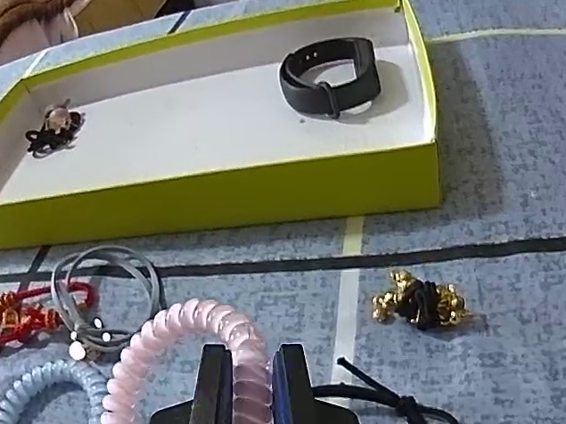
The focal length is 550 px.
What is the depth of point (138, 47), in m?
0.343
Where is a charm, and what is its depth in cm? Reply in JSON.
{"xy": [60, 123], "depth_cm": 33.9}
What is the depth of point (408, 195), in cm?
20.6
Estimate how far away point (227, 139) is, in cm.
28.4
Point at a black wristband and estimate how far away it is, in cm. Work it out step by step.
Position in the image: (322, 99)
Edge pixels: (282, 88), (376, 70)
Span in pixels = sqrt((376 - 282)**2 + (88 - 70)**2) = 96 px
Actual span ~ 4.9 cm
Depth = focal length * actual span / span in pixels = 550 * 4.9 / 96 = 28.1 cm
